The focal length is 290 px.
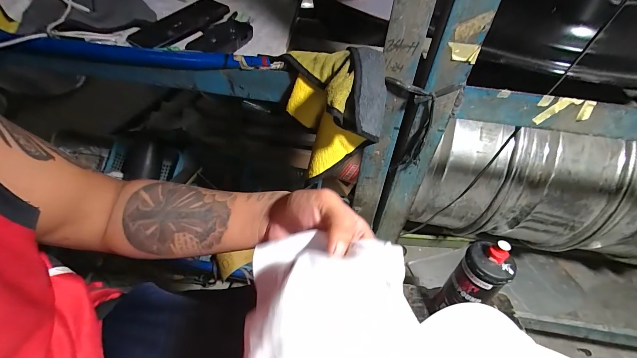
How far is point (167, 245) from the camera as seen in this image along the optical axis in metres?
0.325

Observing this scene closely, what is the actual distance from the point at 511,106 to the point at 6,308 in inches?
20.79

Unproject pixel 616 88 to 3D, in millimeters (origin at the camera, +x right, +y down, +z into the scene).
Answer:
(457, -139, 440)

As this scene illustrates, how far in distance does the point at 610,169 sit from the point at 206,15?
87.8 centimetres

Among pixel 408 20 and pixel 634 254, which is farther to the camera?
pixel 634 254

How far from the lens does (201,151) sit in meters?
0.923

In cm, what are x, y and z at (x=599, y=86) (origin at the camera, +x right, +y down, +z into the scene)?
(43.8, -14.4, 44.6)

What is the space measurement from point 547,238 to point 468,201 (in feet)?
0.928

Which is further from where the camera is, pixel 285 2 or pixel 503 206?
pixel 503 206

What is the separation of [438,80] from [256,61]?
0.236 meters

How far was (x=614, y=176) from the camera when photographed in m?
0.627

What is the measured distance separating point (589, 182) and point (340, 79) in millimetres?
680

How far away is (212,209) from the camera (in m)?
0.318

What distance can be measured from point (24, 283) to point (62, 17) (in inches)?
17.29

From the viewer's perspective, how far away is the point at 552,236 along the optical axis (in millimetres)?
761

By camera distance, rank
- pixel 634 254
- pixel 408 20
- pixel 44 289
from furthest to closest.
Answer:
pixel 634 254, pixel 408 20, pixel 44 289

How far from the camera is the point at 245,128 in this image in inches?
51.54

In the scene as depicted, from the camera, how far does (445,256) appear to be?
982mm

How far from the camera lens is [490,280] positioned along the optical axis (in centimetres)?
50.3

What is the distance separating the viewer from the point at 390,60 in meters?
0.344

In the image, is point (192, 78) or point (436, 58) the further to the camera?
point (192, 78)

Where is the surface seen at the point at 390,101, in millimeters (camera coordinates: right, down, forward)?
(97, -104, 384)

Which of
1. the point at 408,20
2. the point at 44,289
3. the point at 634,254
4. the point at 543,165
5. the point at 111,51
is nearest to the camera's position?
the point at 44,289
